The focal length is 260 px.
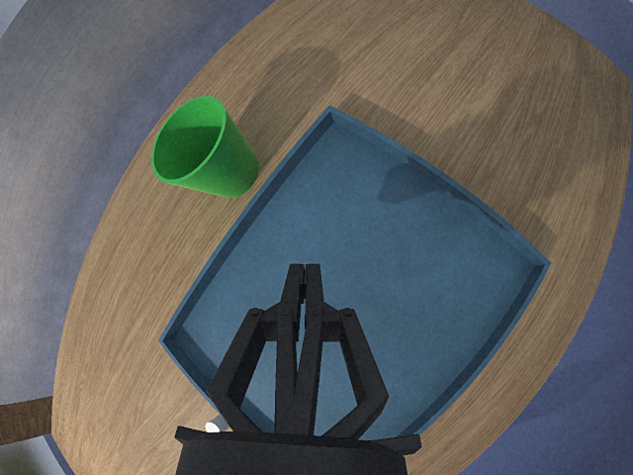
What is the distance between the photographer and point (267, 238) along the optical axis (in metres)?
0.237

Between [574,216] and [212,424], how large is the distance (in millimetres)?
412

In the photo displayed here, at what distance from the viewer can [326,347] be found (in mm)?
209

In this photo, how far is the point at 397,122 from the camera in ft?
0.745

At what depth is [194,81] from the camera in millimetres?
311

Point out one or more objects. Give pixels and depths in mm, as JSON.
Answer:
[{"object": "cap", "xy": [217, 425], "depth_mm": 201}, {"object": "cup", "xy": [196, 142], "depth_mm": 229}, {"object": "tray", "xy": [377, 262], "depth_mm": 210}]

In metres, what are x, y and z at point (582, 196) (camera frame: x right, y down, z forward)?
(0.270, -0.042, 0.167)

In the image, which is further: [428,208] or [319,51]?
[319,51]

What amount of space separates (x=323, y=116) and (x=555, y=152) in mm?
243

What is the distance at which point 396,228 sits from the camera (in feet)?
0.691

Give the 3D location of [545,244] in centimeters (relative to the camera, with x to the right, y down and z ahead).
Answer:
(20.8, 0.7, 17.5)

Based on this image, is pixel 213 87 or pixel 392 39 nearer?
pixel 392 39

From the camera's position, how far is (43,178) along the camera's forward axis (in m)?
0.281

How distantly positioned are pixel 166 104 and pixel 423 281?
1.816 ft

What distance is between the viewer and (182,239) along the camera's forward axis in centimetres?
26.7

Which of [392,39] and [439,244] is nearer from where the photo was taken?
[439,244]

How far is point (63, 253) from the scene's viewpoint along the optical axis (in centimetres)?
39.3

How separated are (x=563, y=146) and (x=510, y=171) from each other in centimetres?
8.8
